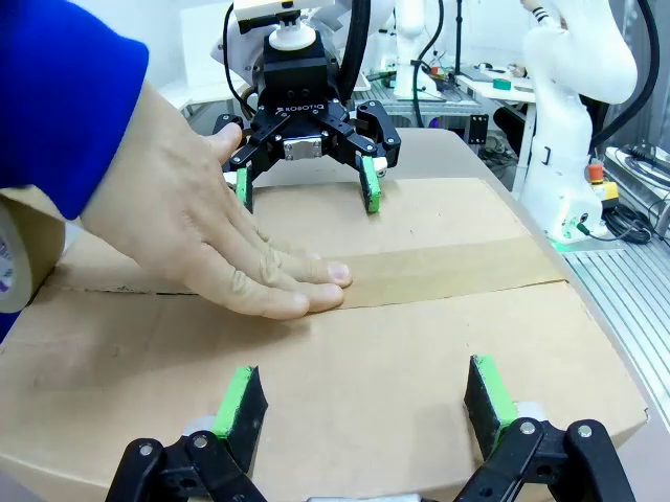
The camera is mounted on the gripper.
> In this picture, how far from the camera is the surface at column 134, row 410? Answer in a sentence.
That's 13.8 centimeters.
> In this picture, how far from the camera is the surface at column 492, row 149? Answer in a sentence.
That's 218.7 centimeters.
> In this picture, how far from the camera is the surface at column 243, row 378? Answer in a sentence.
That's 12.5 centimeters.
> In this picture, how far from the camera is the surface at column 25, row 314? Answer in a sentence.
That's 19.5 centimeters.
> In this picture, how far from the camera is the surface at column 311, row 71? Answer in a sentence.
That's 27.5 centimeters.
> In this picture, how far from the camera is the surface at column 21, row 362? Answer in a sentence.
That's 15.2 centimeters.
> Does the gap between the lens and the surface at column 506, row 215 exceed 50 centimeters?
No.
